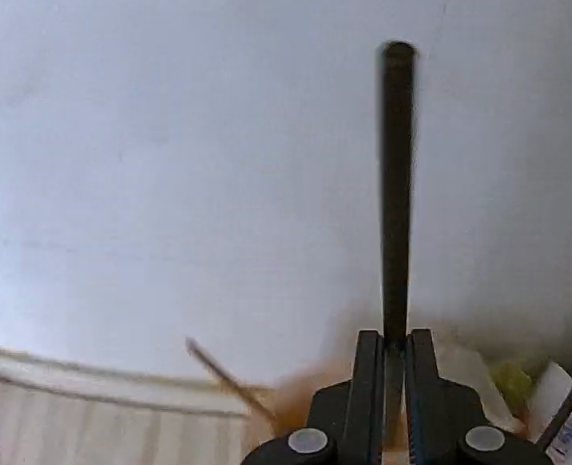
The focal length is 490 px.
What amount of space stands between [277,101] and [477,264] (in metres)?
0.190

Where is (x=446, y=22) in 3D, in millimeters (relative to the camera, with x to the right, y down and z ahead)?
(79, -108, 224)

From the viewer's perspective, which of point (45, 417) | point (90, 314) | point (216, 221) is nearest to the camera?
point (216, 221)

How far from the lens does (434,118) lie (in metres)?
0.262

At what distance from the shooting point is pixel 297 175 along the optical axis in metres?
0.296

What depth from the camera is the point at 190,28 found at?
0.237m

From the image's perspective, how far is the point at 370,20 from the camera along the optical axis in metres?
0.228

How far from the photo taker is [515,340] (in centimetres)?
40.3

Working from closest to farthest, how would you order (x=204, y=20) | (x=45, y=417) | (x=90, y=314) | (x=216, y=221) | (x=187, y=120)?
1. (x=204, y=20)
2. (x=187, y=120)
3. (x=216, y=221)
4. (x=90, y=314)
5. (x=45, y=417)

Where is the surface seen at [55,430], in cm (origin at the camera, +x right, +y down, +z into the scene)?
(-26.4, 21.3, 46.5)

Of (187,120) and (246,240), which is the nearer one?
(187,120)

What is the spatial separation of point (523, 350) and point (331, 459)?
406 millimetres

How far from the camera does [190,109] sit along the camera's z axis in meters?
0.270

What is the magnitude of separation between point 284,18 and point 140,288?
240 mm

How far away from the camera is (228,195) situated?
0.310m

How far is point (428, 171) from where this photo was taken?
28.6 centimetres

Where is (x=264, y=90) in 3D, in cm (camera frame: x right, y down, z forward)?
(-1.4, -7.7, 26.0)

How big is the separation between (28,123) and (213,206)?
13.8 cm

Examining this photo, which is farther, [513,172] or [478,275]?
[478,275]

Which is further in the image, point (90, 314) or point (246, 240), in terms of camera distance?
point (90, 314)

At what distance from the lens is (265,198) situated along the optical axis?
12.20 inches

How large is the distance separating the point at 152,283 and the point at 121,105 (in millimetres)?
152

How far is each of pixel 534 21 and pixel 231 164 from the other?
193mm
